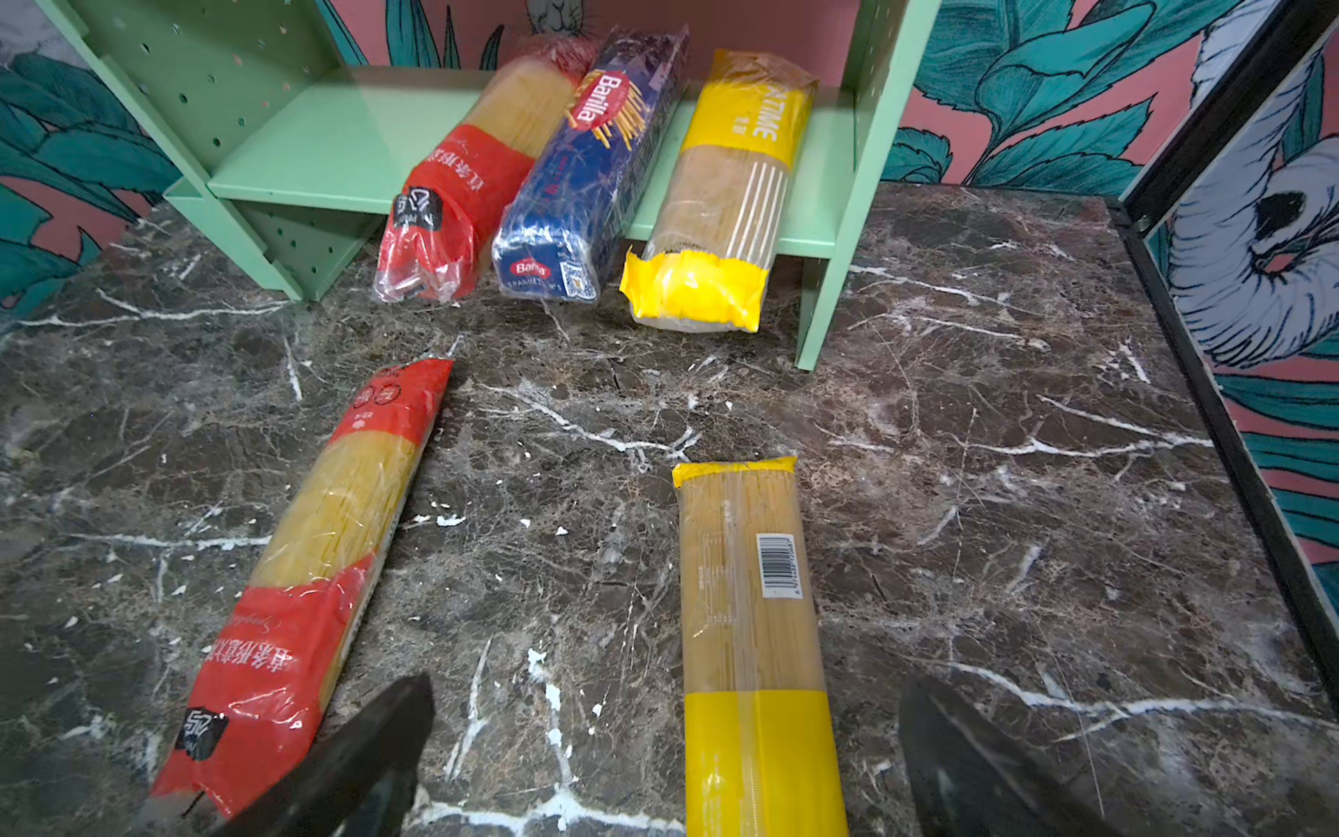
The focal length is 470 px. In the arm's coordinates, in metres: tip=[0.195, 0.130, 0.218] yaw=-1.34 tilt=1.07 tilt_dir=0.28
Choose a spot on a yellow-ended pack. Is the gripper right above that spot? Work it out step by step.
Yellow-ended pack: at (694, 283)
Spot straight below the gripper: (689, 748)
Error right in the picture ≈ 0.015 m
Error up in the picture ≈ 0.186 m
Picture right, in the arm's axes = (cos(yaw), sin(yaw)) = (cos(-1.34), sin(-1.34)) = (0.229, -0.973)
Picture up, in the arm's axes = (-sin(yaw), cos(yaw)) = (0.973, 0.229)
Move = error right * picture right + error up * picture up = 0.015 * (0.229, -0.973) + 0.186 * (0.973, 0.229) = (0.184, 0.028) m
New position = tip + move = (0.195, 0.130) + (0.184, 0.028) = (0.379, 0.158) m
Distance to move = sqrt(0.184^2 + 0.028^2) = 0.186 m
Lined up (within 0.02 m)? 0.186 >= 0.02, so no
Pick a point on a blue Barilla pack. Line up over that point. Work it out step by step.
Blue Barilla pack: at (560, 234)
Spot straight below the gripper: (689, 748)
Error right in the picture ≈ -0.056 m
Error up in the picture ≈ 0.213 m
Picture right, in the arm's axes = (cos(yaw), sin(yaw)) = (cos(-1.34), sin(-1.34)) = (0.229, -0.973)
Picture up, in the arm's axes = (-sin(yaw), cos(yaw)) = (0.973, 0.229)
Move = error right * picture right + error up * picture up = -0.056 * (0.229, -0.973) + 0.213 * (0.973, 0.229) = (0.194, 0.103) m
New position = tip + move = (0.195, 0.130) + (0.194, 0.103) = (0.389, 0.233) m
Distance to move = sqrt(0.194^2 + 0.103^2) = 0.220 m
Lined up before moving (within 0.02 m)? 0.220 >= 0.02, so no
